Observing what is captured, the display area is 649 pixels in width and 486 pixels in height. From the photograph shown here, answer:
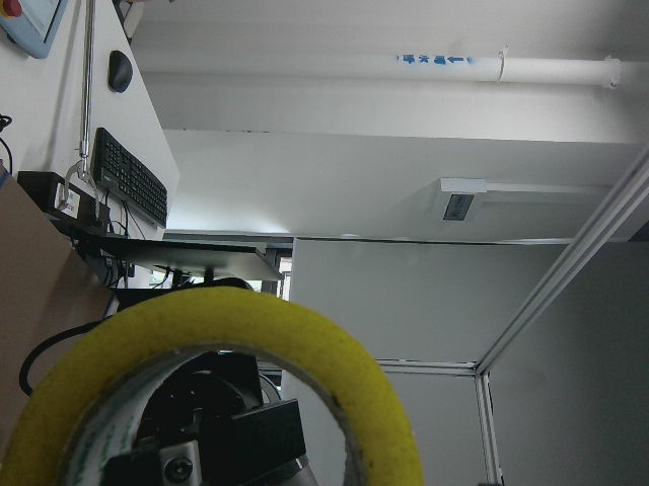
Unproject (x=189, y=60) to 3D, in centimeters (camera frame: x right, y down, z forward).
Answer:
(-69.2, -94.6, 240.5)

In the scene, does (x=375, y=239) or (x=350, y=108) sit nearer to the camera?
(x=350, y=108)

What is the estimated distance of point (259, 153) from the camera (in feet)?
7.919

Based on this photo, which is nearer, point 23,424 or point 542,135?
point 23,424

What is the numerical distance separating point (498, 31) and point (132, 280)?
2256 mm

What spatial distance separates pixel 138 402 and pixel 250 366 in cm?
16.7

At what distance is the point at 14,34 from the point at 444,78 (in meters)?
2.064

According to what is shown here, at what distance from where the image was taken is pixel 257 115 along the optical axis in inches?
91.89

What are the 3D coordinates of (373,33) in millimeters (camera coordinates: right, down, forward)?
(264, -1140, 2536)

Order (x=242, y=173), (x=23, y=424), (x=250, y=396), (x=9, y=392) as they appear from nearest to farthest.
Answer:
(x=23, y=424), (x=250, y=396), (x=9, y=392), (x=242, y=173)

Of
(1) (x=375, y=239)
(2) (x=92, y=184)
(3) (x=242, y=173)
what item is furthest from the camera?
(1) (x=375, y=239)

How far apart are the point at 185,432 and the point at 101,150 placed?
3.591 feet

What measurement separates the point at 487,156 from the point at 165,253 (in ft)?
6.221

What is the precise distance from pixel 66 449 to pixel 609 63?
2918 millimetres

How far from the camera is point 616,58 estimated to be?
8.511ft

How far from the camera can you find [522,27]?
2.487m

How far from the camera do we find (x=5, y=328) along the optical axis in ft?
2.358

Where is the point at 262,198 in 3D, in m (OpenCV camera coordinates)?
(-0.364, -0.269, 2.745)

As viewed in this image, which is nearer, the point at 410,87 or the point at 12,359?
the point at 12,359

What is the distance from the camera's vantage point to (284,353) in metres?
0.127

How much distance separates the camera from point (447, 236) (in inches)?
119.58

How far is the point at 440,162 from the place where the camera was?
7.969 ft

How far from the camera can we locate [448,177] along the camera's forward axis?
8.304 ft
